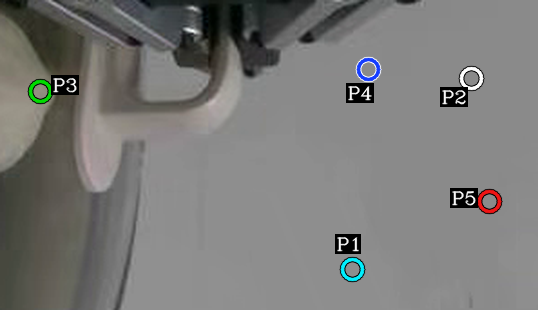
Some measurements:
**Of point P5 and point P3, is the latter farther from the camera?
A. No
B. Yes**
A

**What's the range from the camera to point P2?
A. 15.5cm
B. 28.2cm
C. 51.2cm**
C

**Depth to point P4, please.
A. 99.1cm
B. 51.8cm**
B

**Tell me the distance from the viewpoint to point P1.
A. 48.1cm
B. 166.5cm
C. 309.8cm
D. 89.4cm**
A

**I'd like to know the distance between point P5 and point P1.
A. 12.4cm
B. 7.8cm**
A

